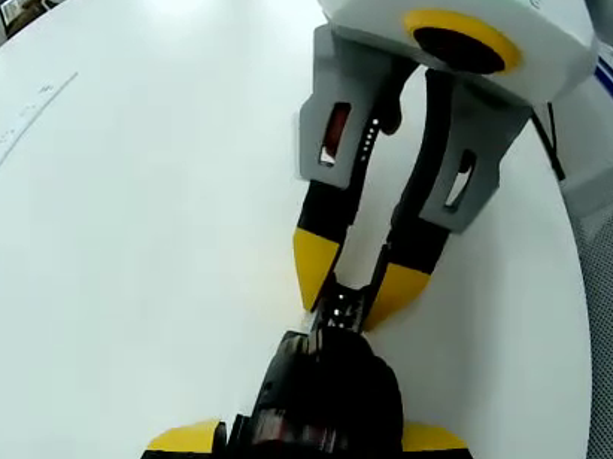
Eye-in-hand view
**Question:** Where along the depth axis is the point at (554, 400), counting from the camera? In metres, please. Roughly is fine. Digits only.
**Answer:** 0.14

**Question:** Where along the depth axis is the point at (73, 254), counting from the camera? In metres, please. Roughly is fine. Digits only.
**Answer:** 0.18

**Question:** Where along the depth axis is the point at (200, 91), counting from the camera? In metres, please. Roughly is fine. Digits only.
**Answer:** 0.27

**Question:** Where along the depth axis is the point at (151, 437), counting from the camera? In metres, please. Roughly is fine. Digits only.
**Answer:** 0.13

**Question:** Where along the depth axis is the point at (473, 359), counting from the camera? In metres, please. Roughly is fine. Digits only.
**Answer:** 0.16

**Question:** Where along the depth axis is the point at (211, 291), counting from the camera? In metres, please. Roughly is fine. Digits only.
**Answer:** 0.17

